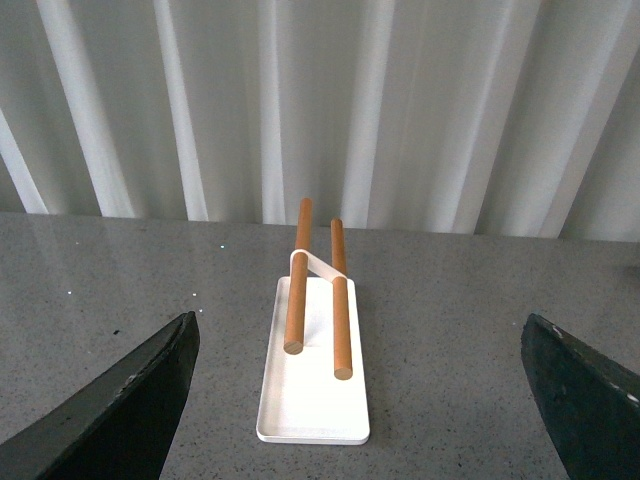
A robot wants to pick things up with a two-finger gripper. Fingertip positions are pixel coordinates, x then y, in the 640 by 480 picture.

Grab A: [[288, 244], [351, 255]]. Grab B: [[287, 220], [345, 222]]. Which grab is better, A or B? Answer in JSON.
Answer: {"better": "A", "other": "off_balance"}

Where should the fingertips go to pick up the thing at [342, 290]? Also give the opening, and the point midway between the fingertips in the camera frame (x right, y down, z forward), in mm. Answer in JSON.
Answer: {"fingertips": [[279, 262], [359, 269]], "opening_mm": 84, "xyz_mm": [-1, 21, 422]}

